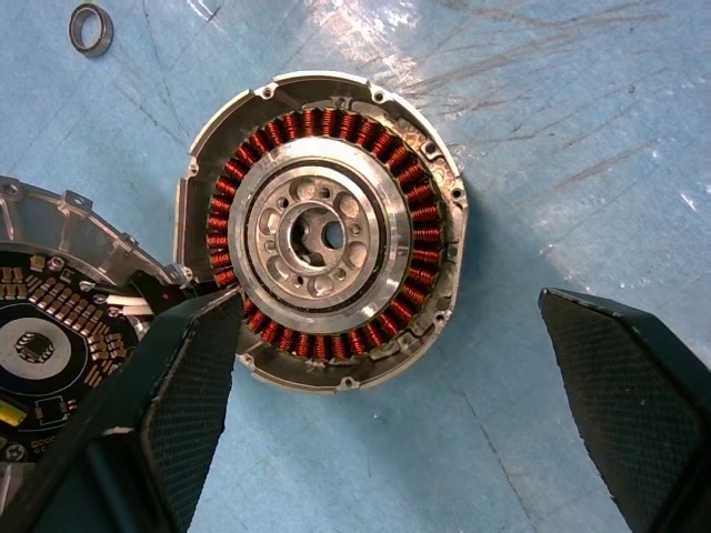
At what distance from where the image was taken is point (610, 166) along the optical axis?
133 millimetres

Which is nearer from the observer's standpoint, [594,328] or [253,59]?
[594,328]

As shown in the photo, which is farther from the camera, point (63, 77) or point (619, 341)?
point (63, 77)

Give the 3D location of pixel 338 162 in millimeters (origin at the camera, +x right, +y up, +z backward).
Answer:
(-5, 32, -131)

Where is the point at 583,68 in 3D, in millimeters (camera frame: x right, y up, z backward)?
(70, 61, -132)

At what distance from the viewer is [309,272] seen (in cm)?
13.8

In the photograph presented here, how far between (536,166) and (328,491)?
5.73 inches

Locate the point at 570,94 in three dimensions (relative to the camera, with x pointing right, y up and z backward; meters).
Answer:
(0.066, 0.054, -0.134)

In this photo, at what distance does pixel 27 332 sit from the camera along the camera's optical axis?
0.347 ft

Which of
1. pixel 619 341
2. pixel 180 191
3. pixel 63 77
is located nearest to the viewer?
pixel 619 341

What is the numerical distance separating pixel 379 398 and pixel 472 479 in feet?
0.143

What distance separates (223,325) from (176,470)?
0.100 feet

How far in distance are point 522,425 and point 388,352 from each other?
0.184ft

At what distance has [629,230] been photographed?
0.436 ft

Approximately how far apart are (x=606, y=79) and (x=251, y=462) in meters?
0.193

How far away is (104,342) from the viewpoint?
12.0 centimetres

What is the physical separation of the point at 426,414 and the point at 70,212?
0.134 m

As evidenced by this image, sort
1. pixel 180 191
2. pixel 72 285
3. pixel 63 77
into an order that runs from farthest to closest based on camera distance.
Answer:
pixel 63 77
pixel 180 191
pixel 72 285

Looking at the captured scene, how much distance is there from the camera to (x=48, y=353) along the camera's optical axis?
107 mm

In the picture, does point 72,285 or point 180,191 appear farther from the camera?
point 180,191

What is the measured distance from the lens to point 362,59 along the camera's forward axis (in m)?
0.154

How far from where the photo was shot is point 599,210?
0.443 feet

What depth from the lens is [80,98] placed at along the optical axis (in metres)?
0.197
